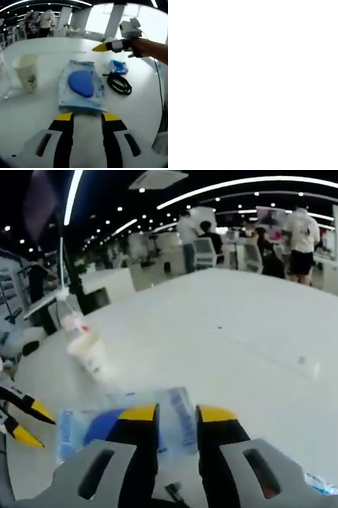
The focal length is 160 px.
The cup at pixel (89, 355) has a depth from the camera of 23.8 cm.
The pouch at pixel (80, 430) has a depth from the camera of 18.0 cm.
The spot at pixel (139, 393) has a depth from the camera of 22.6 cm.
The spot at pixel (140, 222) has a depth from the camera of 424.7 cm.
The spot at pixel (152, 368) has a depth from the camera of 28.5 cm.
